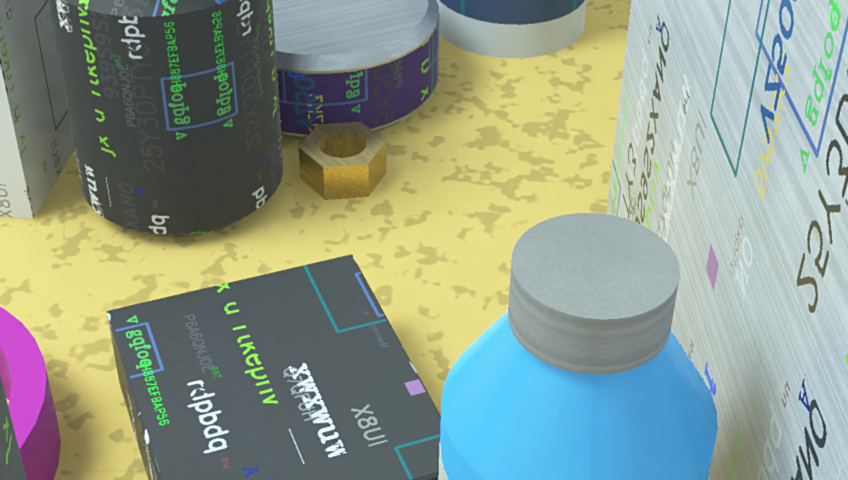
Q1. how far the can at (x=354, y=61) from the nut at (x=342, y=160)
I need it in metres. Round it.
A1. 0.04 metres

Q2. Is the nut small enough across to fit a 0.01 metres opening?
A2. nope

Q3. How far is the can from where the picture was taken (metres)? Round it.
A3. 0.46 metres

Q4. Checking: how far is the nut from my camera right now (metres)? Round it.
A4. 0.45 metres

